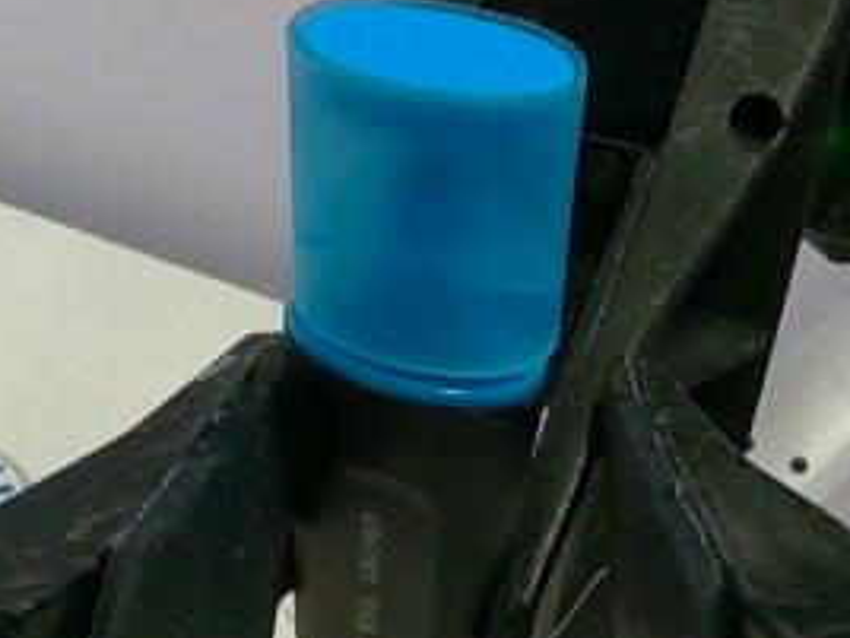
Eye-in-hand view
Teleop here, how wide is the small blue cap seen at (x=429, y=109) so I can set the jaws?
around 2.6 centimeters

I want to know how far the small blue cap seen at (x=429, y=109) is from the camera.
around 10.5 centimeters

